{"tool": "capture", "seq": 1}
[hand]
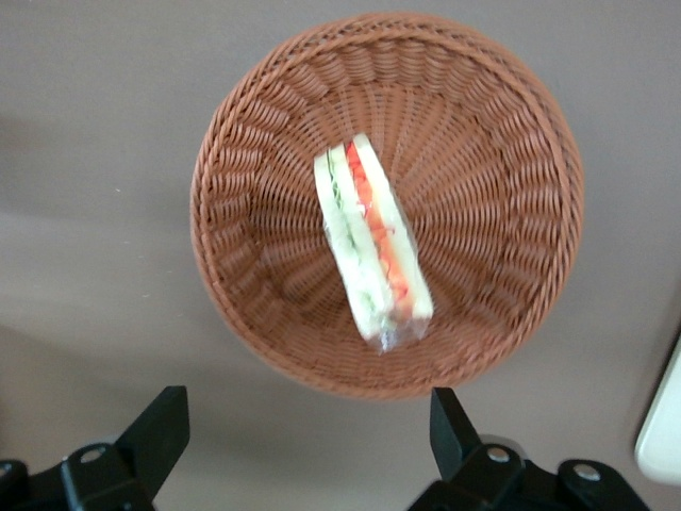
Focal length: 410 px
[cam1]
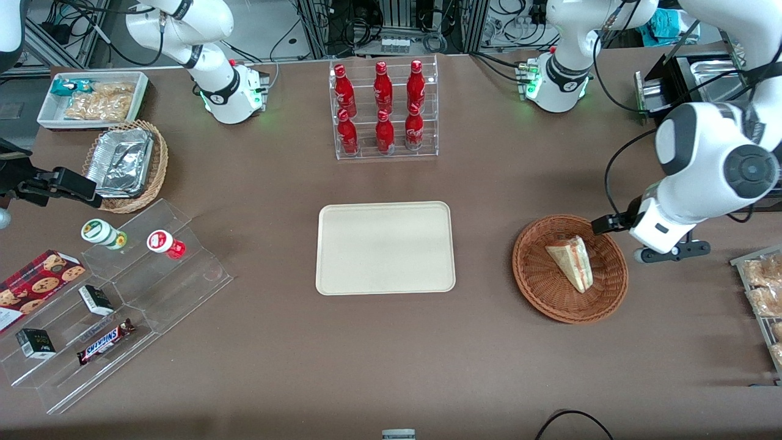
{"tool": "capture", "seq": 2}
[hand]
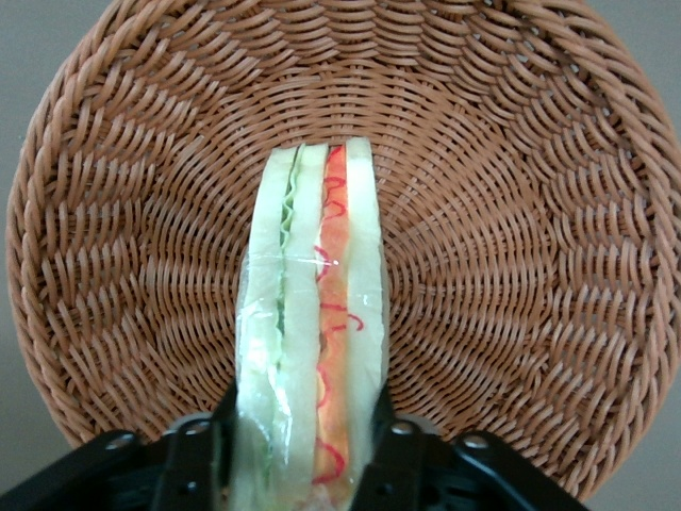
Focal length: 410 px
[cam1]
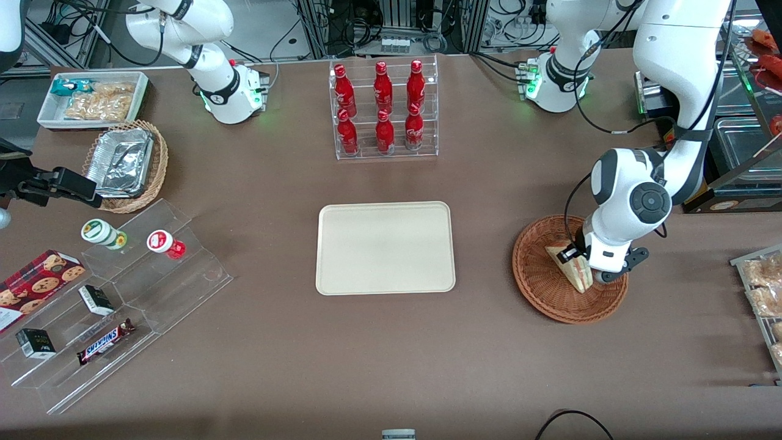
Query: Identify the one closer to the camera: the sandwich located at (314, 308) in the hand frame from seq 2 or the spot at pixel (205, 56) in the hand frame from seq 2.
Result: sandwich located at (314, 308) in the hand frame from seq 2
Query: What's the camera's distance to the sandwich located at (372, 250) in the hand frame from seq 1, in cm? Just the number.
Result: 27.4
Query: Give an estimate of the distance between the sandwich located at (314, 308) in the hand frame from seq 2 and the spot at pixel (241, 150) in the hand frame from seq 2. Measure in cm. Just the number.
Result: 10.3
